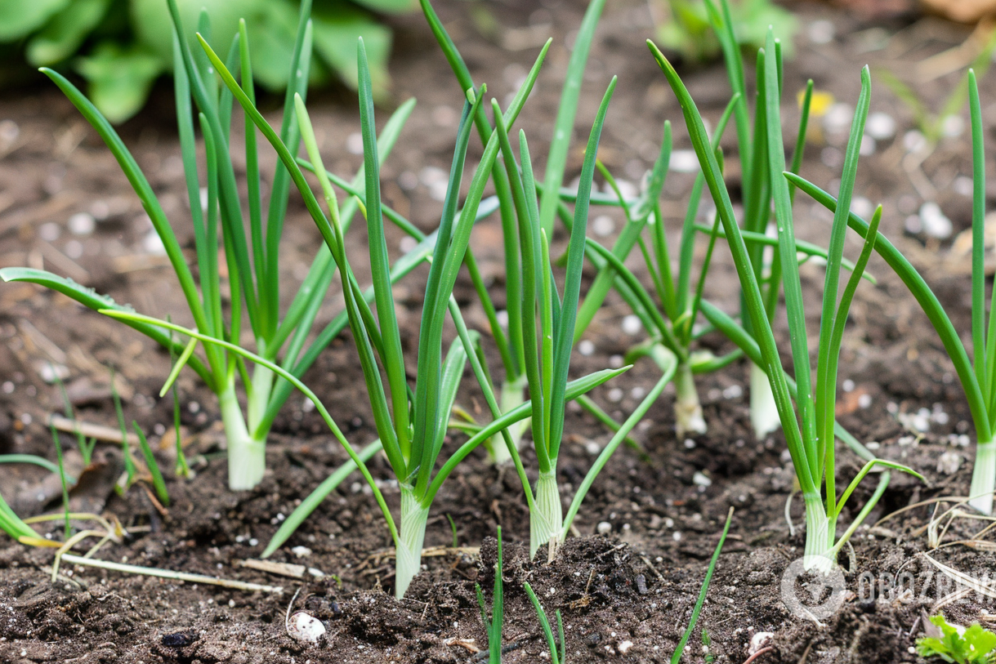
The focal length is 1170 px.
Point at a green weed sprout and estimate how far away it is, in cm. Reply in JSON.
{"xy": [380, 336], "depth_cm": 51.5}
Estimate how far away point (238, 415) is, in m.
0.607
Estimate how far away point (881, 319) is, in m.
0.761
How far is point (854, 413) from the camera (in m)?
0.676
